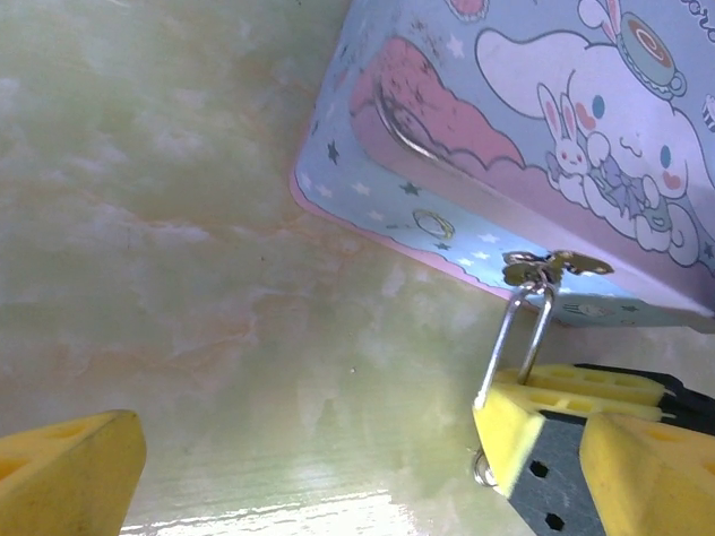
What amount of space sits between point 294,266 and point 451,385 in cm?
8.5

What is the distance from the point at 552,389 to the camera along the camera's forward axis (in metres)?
0.177

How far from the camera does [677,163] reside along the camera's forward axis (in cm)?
15.3

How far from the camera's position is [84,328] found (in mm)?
133

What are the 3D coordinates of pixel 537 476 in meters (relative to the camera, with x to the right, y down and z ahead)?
(0.060, 0.070, 0.147)

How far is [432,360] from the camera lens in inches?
7.34

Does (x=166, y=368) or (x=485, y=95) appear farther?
(x=166, y=368)

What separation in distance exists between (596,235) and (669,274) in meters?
0.036

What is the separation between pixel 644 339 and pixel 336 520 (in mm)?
200

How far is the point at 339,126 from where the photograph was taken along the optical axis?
119 millimetres

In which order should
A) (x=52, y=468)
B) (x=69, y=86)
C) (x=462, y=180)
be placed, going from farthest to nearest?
(x=69, y=86) → (x=462, y=180) → (x=52, y=468)

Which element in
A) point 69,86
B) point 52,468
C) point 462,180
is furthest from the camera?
point 69,86

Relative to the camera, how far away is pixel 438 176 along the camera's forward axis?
11.5 cm

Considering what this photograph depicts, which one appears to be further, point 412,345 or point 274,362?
point 412,345

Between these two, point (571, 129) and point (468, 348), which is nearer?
point (571, 129)

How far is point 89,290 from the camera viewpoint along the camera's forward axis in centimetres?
13.5

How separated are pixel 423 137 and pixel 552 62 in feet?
0.182

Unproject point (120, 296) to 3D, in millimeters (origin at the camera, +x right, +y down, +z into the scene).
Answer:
(-74, 9, 138)

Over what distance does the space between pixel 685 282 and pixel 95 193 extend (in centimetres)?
19.4

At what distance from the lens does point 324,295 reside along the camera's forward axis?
169 mm

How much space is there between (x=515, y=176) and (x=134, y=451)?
0.365 feet

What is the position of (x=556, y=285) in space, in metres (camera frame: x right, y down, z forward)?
(0.069, 0.006, 0.155)

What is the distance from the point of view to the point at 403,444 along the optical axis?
0.576ft
